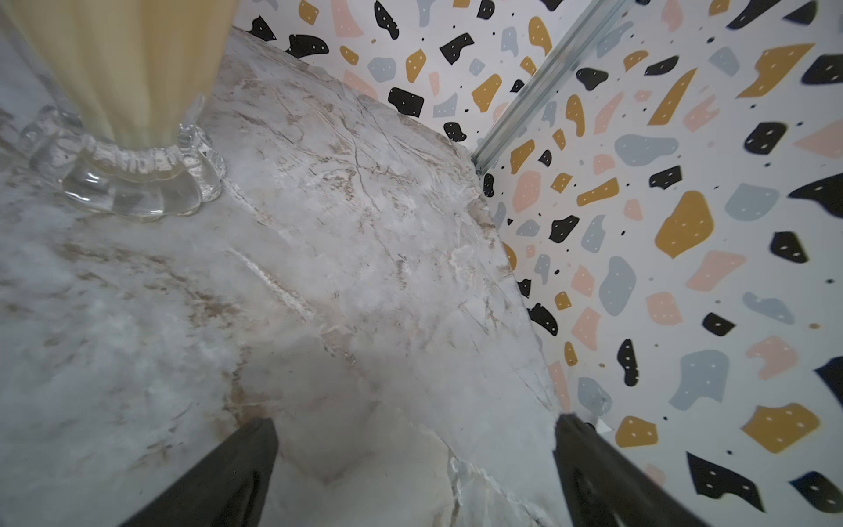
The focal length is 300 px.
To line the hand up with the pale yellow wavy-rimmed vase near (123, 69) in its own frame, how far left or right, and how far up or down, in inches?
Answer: Move 5 inches left and 4 inches up.
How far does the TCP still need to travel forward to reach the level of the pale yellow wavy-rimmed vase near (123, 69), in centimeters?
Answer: 7 centimeters.
